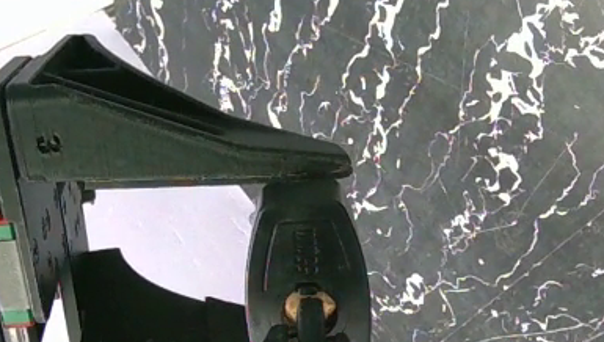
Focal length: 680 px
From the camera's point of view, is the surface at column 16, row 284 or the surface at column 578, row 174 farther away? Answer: the surface at column 578, row 174
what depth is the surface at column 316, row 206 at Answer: 17 centimeters
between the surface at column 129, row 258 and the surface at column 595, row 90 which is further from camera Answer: the surface at column 129, row 258
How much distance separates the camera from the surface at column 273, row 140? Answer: 18 centimeters
